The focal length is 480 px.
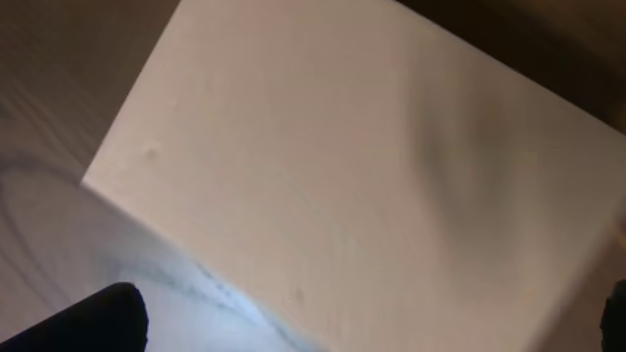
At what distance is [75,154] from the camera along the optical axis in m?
0.341

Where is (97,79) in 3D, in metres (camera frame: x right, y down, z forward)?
(-0.144, -0.065, 0.333)

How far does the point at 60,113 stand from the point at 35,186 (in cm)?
5.4

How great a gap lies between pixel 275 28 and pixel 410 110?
65 mm

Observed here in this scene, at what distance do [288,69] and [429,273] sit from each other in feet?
0.330

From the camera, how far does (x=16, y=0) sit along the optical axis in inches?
13.53

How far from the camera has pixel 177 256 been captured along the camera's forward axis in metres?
0.329

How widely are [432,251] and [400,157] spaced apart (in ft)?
0.131

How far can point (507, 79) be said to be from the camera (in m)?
0.175

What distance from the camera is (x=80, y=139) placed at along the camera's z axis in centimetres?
33.9

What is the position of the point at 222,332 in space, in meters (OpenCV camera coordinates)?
(-0.057, 0.102, 0.325)

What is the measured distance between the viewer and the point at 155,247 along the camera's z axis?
33.2 cm

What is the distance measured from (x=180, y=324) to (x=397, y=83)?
0.764ft

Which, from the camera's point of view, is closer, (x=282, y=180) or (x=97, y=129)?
(x=282, y=180)

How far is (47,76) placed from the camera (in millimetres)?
342

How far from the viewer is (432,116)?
0.599 feet

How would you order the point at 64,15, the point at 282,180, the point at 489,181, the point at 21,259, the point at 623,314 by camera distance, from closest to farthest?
the point at 623,314, the point at 489,181, the point at 282,180, the point at 64,15, the point at 21,259

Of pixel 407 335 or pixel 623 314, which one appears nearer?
pixel 623 314

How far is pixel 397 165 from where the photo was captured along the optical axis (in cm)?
18.7

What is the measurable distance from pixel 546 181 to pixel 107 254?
11.29 inches

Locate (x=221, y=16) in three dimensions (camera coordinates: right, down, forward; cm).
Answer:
(-3.8, -6.7, 20.0)

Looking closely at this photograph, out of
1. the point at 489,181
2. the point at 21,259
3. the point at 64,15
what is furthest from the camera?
the point at 21,259

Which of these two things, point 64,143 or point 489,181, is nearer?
point 489,181
